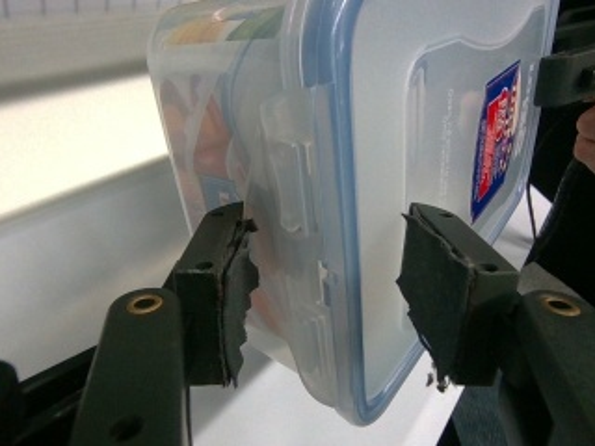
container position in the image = (417,121)
